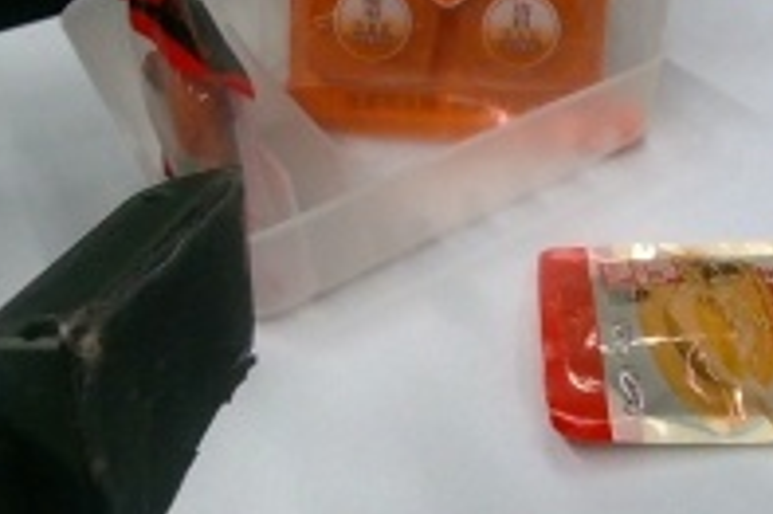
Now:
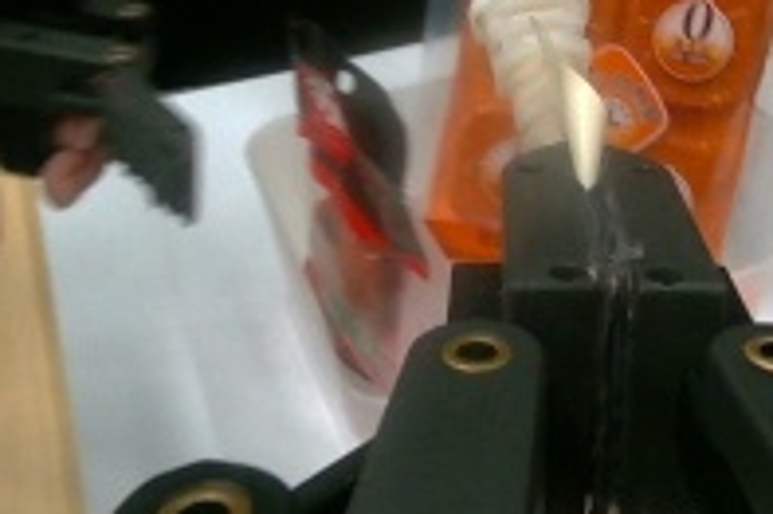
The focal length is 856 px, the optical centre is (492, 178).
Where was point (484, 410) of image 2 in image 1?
on the gripper
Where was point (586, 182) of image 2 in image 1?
moved
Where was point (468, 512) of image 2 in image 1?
on the gripper
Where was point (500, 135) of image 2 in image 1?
out of view
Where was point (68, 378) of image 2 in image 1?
out of view
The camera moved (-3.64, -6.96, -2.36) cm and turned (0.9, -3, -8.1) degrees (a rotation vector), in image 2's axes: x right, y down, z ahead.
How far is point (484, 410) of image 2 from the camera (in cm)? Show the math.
Match in image 1: it moves with the camera, so can't triangulate
Depth ≈ 6.5 cm
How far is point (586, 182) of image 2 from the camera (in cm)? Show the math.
Match in image 1: it moved, so can't triangulate
Depth ≈ 10.8 cm
